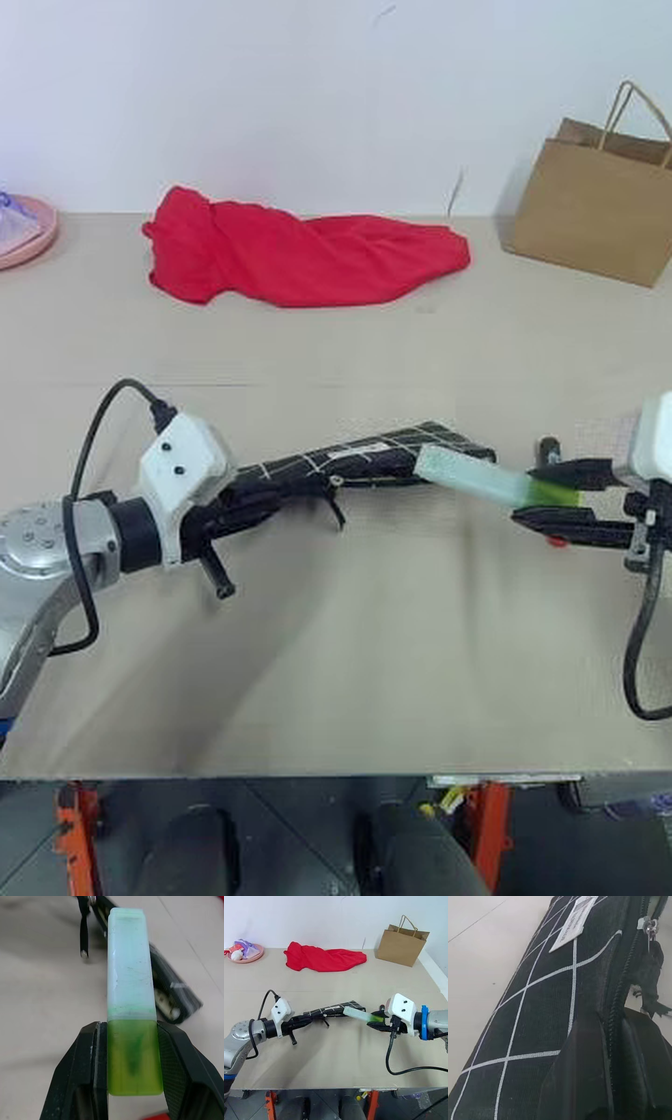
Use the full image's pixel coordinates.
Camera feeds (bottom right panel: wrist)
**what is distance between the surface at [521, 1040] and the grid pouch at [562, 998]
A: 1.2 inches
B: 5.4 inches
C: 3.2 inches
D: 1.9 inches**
A

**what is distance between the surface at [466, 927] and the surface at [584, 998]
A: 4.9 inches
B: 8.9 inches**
B

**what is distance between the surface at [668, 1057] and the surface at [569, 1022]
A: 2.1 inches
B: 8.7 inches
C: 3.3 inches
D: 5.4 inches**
A

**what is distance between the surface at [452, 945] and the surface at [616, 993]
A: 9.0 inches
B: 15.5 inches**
A

